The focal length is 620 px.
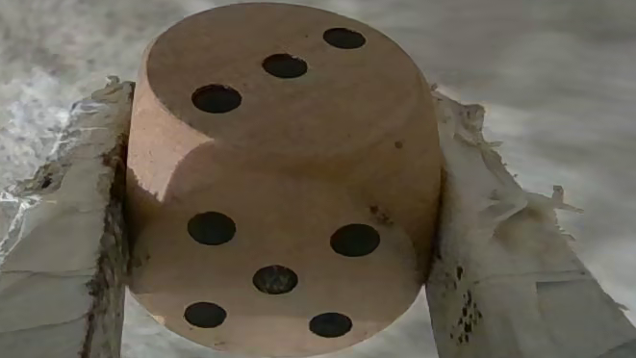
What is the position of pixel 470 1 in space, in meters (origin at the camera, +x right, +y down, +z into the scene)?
(0.044, -0.053, 0.191)

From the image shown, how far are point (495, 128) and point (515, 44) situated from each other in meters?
0.03

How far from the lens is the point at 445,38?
0.20 metres

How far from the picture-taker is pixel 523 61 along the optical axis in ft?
0.66

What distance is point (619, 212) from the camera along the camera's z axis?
0.24 meters

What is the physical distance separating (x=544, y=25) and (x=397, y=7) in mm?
42

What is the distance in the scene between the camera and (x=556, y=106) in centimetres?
21.2

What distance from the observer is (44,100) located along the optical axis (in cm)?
25.1

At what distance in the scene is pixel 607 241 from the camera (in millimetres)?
251

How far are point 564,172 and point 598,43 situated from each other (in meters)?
0.05

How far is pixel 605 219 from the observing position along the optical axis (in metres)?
0.24

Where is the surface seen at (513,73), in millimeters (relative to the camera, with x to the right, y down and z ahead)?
(60, -33, 206)

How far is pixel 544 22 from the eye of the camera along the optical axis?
19.2cm

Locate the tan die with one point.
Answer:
(282, 177)
